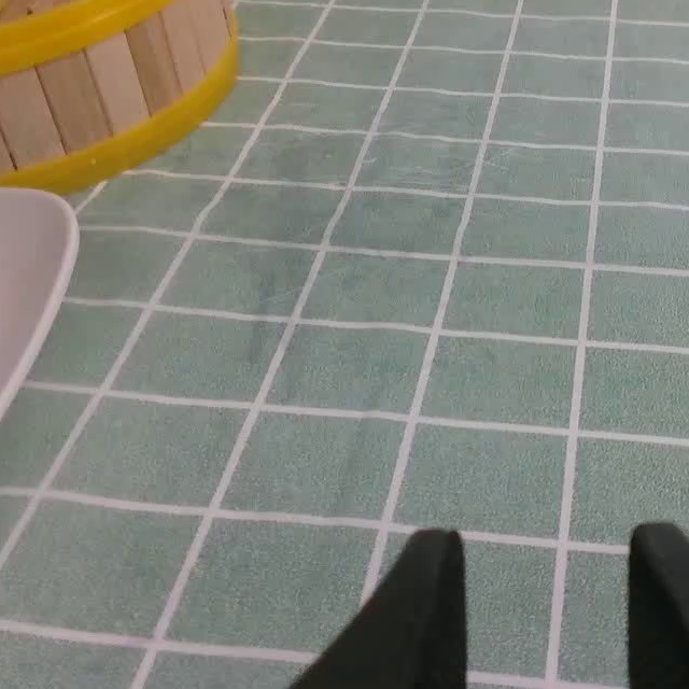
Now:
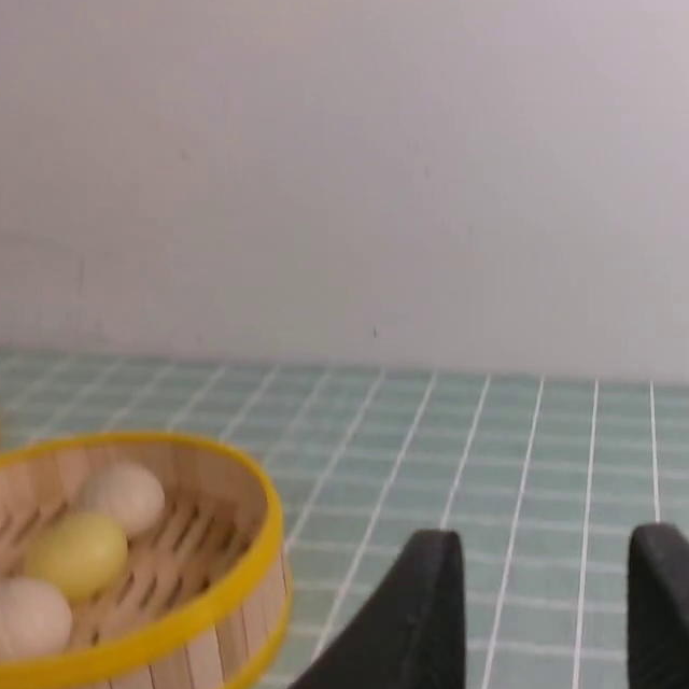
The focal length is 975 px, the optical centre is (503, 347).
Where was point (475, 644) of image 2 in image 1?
[474, 97]
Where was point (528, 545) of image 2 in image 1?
[540, 3]
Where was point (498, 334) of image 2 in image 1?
out of view
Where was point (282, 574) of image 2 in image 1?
[220, 2]
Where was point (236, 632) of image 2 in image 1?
[157, 52]
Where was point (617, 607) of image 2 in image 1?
[654, 63]
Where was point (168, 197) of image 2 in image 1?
out of view
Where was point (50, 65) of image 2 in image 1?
out of view
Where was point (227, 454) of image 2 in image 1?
out of view
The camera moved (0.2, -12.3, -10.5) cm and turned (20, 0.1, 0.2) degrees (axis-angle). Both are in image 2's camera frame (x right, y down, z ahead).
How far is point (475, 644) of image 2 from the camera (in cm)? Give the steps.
In image 1: (474, 97)
Lens distortion: small
With the camera's turn undone = (474, 97) rotated by (-20, -0.1, -0.2) degrees = (473, 443)
Parallax in y = 443 - 644 = -201 px
Pixels from centre = 443 - 347 = 96 px
Depth = (focal length * move down - pixels from centre * move ahead) / parallax = (975 * (-12.3) - 96 * (-10.5)) / (-201) = (-11992.5 - (-1008)) / (-201) = -10984.5 / (-201) = 54.6 cm
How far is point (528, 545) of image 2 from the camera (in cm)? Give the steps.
In image 1: (540, 3)
Lens distortion: small
With the camera's turn undone = (540, 3) rotated by (-20, -0.1, -0.2) degrees = (536, 357)
Parallax in y = 357 - 545 = -188 px
Pixels from centre = 357 - 347 = 10 px
Depth = (focal length * move down - pixels from centre * move ahead) / parallax = (975 * (-12.3) - 10 * (-10.5)) / (-188) = (-11992.5 - (-105)) / (-188) = -11887.5 / (-188) = 63.2 cm
